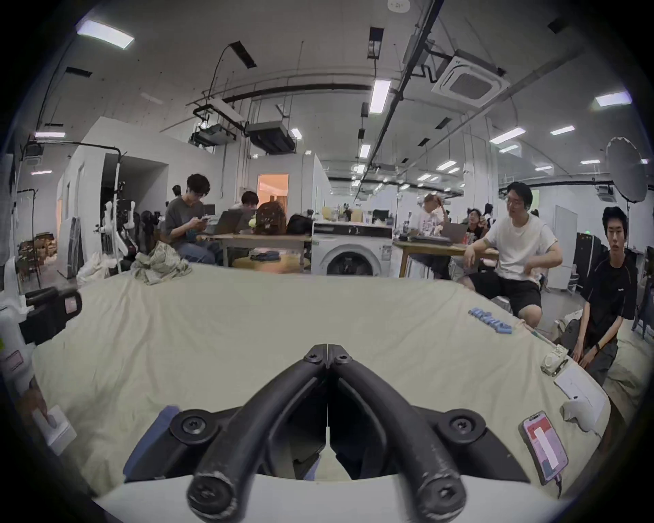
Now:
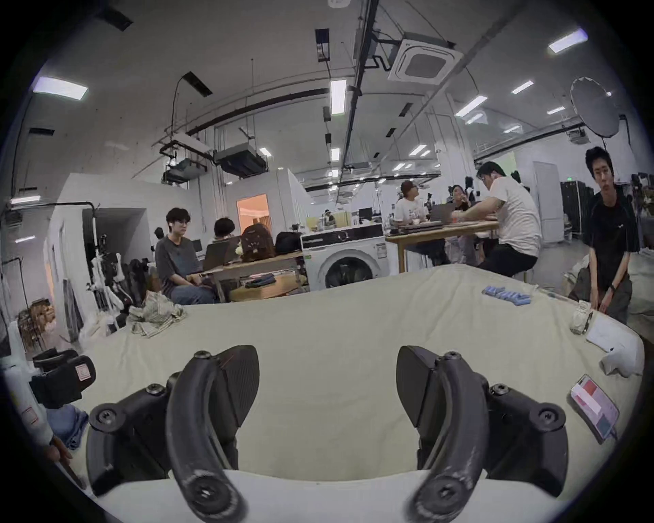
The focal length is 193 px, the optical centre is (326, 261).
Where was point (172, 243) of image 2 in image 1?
[184, 204]
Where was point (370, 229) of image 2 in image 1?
[381, 230]
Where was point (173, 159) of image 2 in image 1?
[204, 122]
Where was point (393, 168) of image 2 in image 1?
[419, 178]
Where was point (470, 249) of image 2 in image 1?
[473, 273]
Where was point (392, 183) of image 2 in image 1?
[414, 192]
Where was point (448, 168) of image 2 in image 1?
[471, 190]
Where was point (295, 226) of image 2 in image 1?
[310, 211]
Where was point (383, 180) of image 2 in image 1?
[406, 186]
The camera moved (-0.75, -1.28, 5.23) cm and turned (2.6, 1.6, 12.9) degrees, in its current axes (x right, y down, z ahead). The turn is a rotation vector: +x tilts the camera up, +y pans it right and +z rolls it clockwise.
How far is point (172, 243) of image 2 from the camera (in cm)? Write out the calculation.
Same point in image 1: (184, 204)
Lens distortion: too large to triangulate
Depth: about 143.4 cm
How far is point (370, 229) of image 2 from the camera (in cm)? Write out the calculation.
Same point in image 1: (381, 230)
Lens distortion: small
Without the rotation = (381, 230) rotated by (-2.6, -1.6, -12.9) degrees = (368, 228)
Disparity in x = 368 - 370 = -2 px, too small to triangulate
Depth: about 129.8 cm
